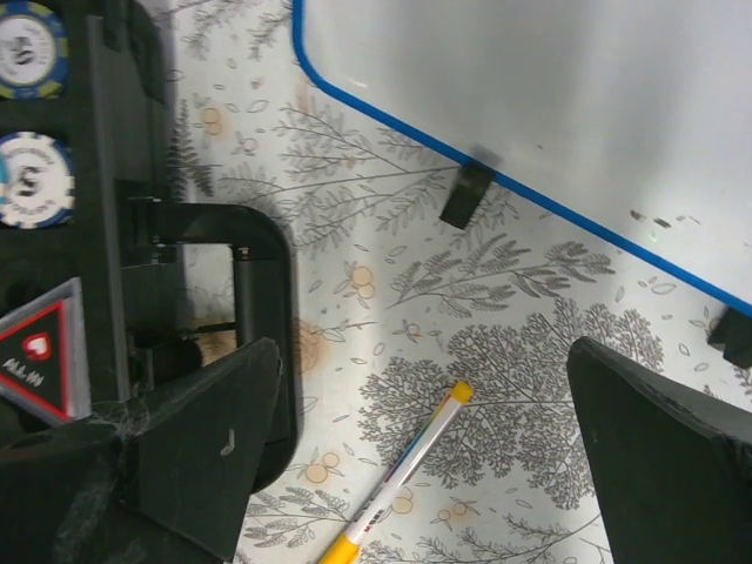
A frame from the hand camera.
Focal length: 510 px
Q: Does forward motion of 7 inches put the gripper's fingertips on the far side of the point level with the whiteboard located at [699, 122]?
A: yes
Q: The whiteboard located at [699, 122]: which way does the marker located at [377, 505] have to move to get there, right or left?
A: right
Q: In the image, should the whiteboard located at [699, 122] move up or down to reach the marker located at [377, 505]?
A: down
